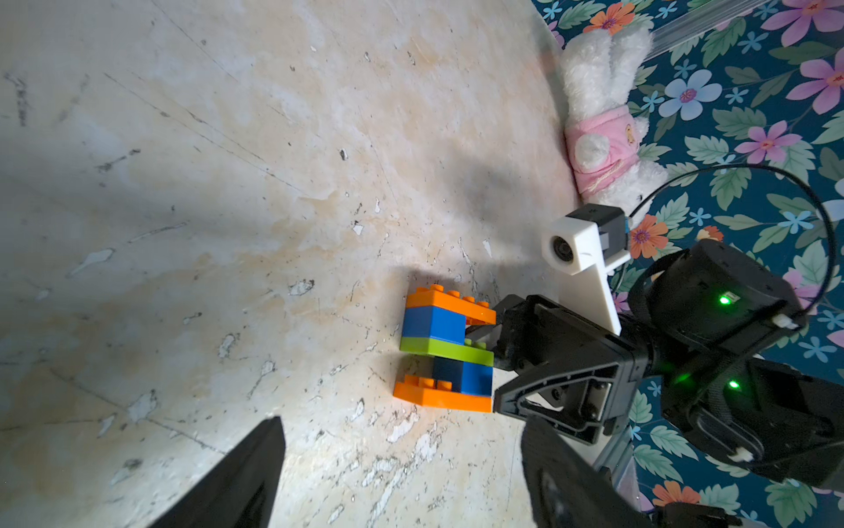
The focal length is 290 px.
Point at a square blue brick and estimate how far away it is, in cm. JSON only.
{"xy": [429, 321], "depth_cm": 19.4}
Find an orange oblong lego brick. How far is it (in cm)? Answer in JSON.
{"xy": [479, 314], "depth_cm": 22.1}
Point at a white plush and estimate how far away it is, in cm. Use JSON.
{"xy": [602, 59], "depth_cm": 44.4}
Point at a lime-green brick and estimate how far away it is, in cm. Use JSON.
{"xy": [417, 345], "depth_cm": 19.6}
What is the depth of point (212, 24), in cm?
14.8
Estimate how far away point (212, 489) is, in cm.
6.4
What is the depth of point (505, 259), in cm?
33.2
